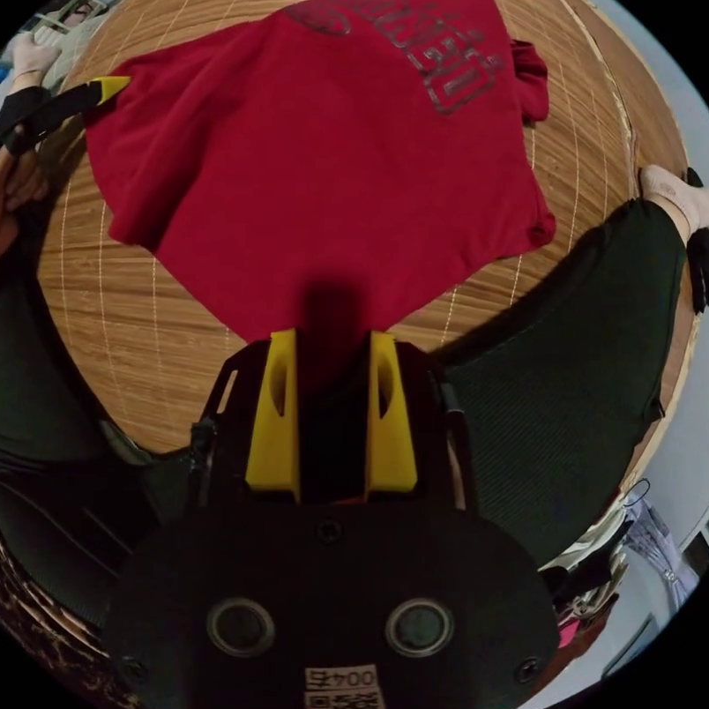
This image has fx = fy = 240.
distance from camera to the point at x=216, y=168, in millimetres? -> 149
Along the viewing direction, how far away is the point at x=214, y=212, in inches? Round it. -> 6
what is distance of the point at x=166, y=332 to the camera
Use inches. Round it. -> 8
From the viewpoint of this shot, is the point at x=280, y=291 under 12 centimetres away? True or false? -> false
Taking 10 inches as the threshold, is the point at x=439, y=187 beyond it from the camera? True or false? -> false
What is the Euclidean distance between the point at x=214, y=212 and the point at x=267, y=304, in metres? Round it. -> 0.09
